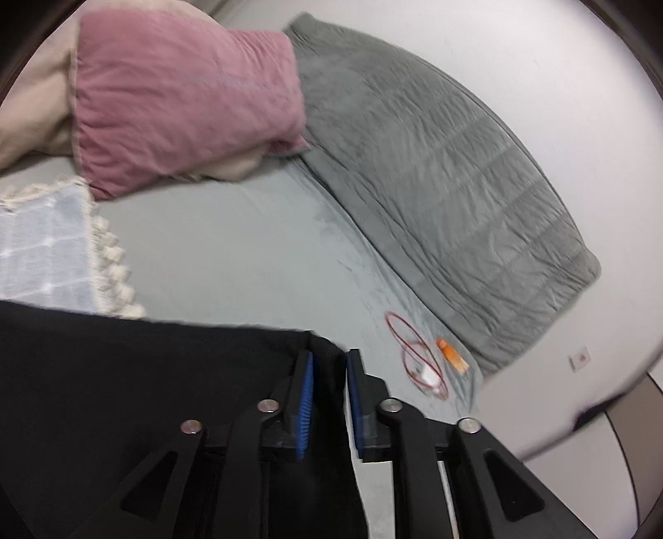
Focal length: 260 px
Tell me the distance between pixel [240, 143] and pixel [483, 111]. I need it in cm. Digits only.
77
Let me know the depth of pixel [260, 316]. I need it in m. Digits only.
0.32
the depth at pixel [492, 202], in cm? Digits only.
66
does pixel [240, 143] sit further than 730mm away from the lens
Nope
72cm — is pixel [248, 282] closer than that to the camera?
Yep
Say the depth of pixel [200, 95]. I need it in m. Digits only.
0.27
